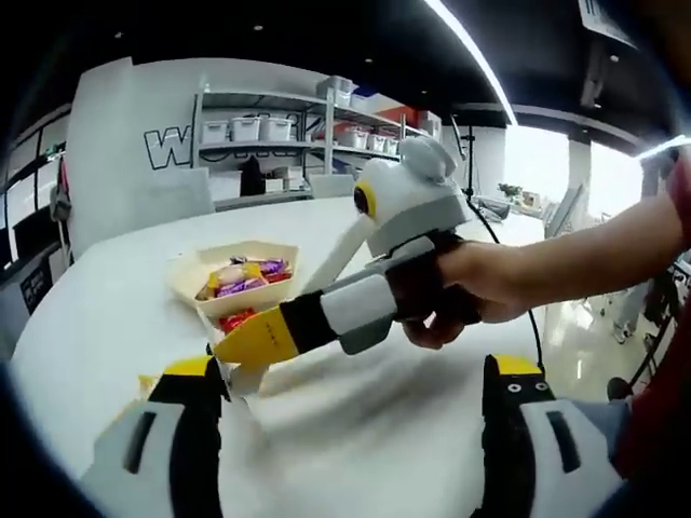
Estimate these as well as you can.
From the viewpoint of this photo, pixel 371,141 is 115.1 inches away.
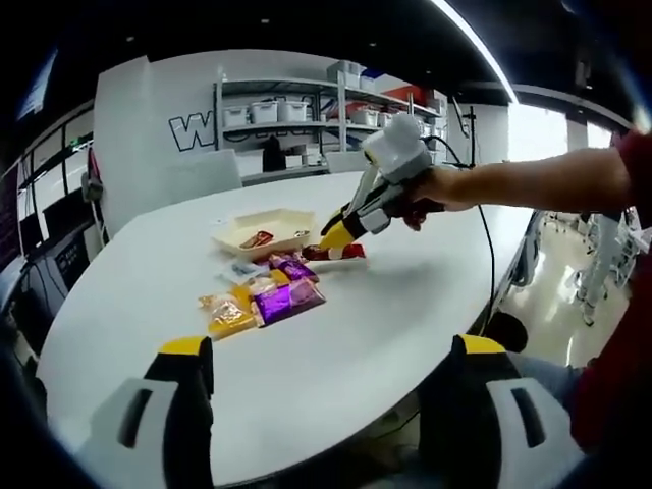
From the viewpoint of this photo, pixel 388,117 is 112.7 inches away.
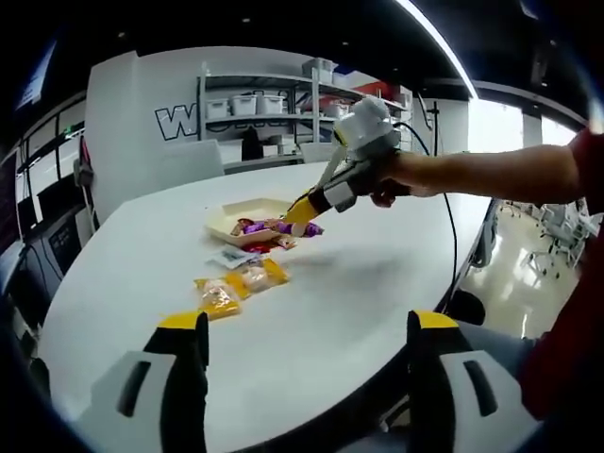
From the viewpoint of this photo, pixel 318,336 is 7.3 inches away.
